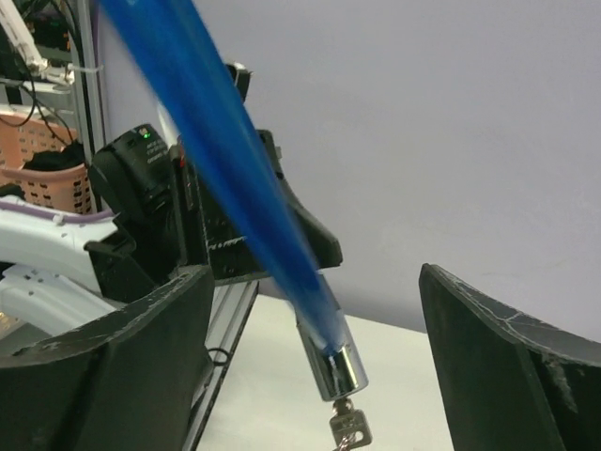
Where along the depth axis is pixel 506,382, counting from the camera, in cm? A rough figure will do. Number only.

8

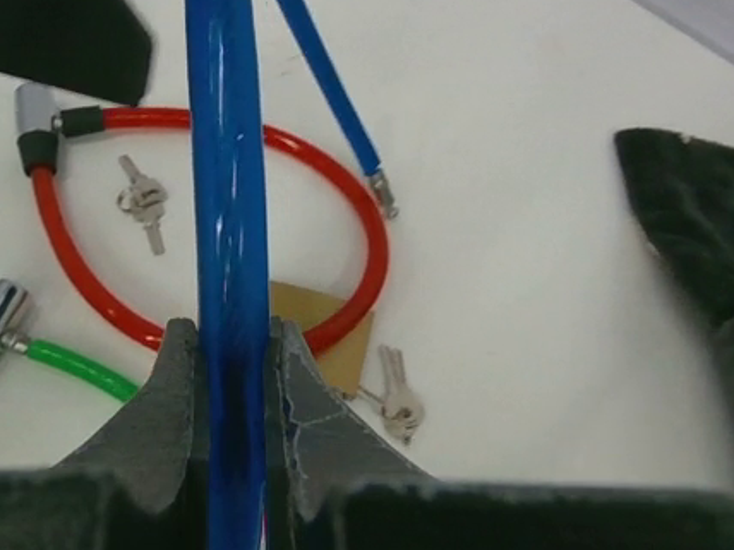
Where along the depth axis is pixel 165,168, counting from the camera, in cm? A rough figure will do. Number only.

44

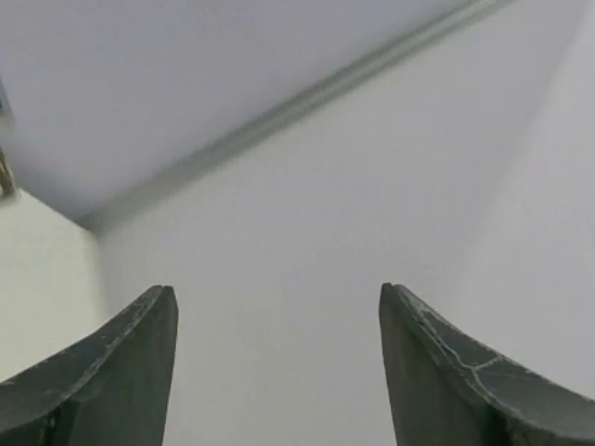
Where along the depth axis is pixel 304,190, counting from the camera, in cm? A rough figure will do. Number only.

85

